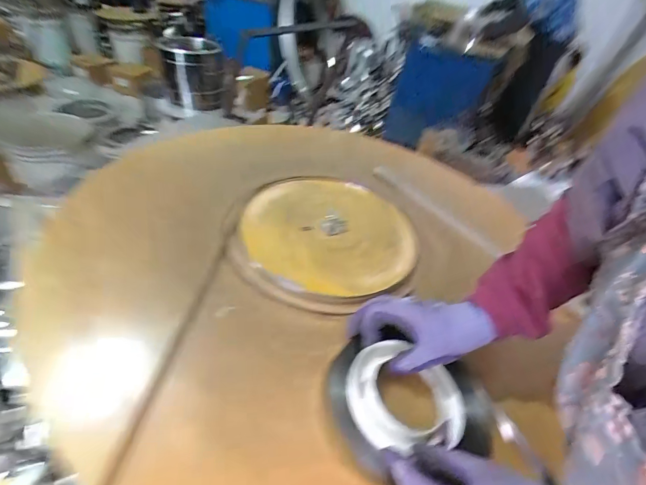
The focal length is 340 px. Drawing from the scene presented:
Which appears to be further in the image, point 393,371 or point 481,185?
point 481,185

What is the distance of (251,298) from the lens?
1.458 ft

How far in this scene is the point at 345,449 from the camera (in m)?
0.335

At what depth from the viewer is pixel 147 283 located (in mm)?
528

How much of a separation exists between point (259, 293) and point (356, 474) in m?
0.233

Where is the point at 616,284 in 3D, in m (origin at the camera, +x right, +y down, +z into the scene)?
(0.187, 0.027, 0.214)

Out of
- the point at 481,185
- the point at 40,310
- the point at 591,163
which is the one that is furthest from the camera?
the point at 481,185

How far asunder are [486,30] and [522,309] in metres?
2.585

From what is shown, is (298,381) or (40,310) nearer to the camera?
(298,381)

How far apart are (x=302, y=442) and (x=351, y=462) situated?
0.165 ft

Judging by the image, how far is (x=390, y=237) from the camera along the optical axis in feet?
1.807

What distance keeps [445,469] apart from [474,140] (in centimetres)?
264.9

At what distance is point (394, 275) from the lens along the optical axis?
0.503 metres

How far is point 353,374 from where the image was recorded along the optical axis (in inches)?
14.62

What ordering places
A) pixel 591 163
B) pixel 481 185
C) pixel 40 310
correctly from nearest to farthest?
1. pixel 591 163
2. pixel 40 310
3. pixel 481 185

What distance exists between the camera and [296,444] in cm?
33.3

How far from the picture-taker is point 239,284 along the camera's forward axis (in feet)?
1.492

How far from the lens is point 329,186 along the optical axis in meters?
0.650

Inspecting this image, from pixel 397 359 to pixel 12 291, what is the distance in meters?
0.520

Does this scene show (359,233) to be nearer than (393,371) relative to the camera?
No

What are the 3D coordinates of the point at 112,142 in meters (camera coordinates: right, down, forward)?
(-1.128, -0.535, 1.800)

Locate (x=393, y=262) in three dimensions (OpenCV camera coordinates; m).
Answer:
(0.107, 0.031, 0.512)

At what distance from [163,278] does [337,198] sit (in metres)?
0.327
